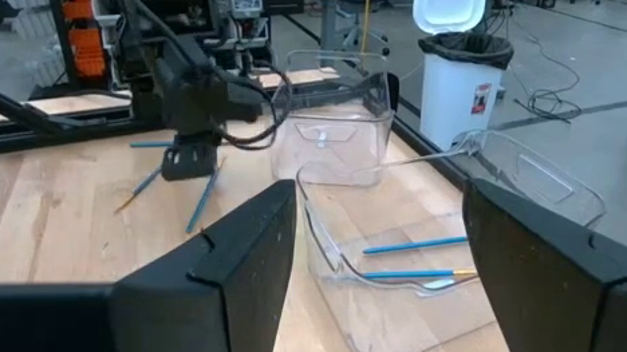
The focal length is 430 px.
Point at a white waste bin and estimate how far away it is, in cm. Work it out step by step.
Position in the image: (466, 56)
Endpoints: (425, 58), (512, 53)
Apparent size = √((512 - 425)² + (58 - 53)²) = 87 px
True size ≈ 41.9 cm
Distance from the camera = focal length · true size / apparent size = 430 · 41.9 / 87 = 207.1 cm
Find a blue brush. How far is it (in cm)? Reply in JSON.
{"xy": [413, 245], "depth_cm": 48.0}
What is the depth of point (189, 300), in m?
0.049
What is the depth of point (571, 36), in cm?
455.8
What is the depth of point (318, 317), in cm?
39.3
